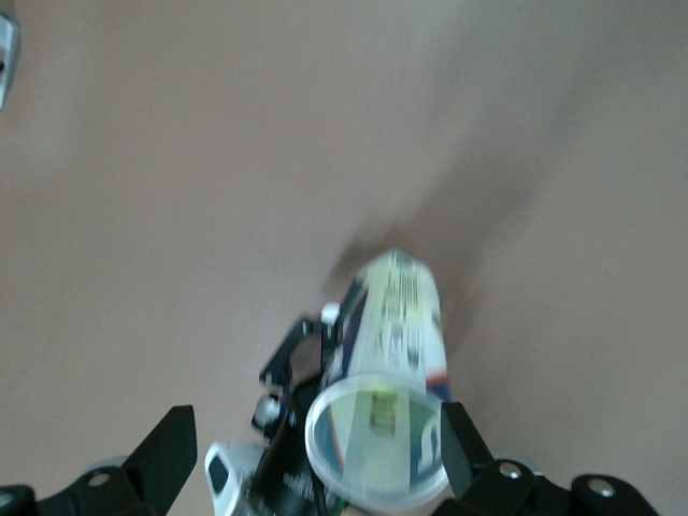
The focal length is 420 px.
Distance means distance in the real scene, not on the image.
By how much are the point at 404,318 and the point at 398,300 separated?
0.070 ft

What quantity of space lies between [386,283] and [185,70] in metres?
0.268

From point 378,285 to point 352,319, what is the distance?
0.036 m

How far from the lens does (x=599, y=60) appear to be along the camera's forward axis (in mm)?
321

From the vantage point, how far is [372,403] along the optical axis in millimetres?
215

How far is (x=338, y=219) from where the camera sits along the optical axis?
392 millimetres

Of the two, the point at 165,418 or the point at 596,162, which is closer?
the point at 165,418

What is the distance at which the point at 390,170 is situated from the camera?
1.222ft

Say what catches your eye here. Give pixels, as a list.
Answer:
- tennis ball (378, 412)

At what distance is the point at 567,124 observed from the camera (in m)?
0.338

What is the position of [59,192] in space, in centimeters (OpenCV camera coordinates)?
(-30.1, -7.0, 43.2)

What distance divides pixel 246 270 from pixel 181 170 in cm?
11.6

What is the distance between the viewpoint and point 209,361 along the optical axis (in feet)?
1.527

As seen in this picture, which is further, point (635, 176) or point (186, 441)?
point (635, 176)

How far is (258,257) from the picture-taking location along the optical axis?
0.417 m

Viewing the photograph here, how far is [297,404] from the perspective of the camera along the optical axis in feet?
1.030

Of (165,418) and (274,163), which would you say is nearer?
(165,418)

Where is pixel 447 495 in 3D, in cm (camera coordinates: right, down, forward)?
(11.3, 26.3, 46.1)
